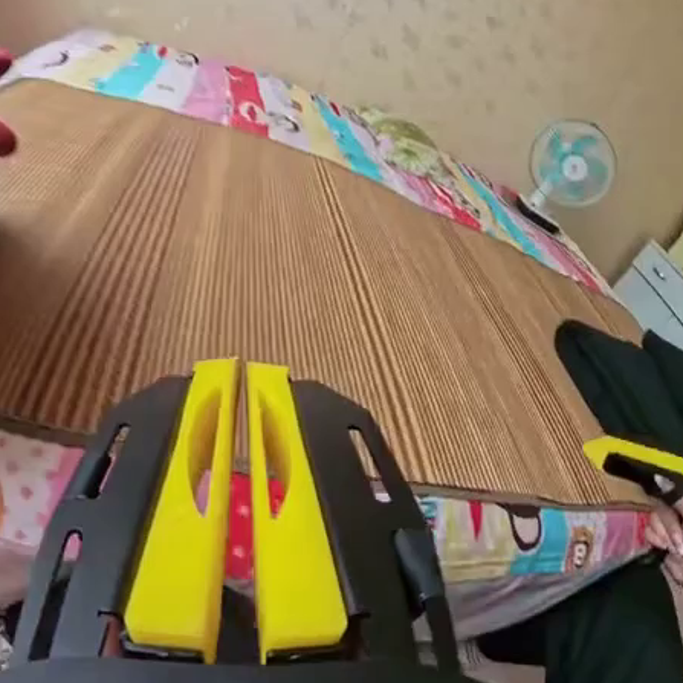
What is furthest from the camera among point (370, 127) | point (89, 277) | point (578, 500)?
point (370, 127)

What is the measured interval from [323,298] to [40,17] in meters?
1.733

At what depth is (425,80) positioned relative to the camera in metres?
1.740

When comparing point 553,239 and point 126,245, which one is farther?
point 553,239

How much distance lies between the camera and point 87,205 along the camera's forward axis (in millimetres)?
499

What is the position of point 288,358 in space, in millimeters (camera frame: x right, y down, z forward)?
(-60, 19, 488)

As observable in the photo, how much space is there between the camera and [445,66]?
1715 mm

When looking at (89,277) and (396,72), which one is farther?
(396,72)

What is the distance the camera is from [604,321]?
1380 mm

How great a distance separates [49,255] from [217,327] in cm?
21.2

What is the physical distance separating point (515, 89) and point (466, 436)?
195.0 centimetres

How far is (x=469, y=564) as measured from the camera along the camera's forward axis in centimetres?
44.2

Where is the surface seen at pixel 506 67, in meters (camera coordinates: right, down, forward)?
(0.816, -1.256, 1.756)

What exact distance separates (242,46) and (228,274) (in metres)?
1.448

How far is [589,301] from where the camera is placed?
1446mm

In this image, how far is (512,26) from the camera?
1.634 meters

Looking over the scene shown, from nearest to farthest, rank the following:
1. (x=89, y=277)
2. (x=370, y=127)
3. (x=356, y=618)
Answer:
(x=356, y=618) < (x=89, y=277) < (x=370, y=127)

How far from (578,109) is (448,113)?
2.459ft

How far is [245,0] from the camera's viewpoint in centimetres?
136.2

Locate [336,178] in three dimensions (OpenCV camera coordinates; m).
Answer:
(-0.001, -0.396, 1.022)

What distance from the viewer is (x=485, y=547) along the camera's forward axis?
0.459m

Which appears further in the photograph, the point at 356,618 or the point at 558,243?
the point at 558,243

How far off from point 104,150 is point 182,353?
46.6 cm
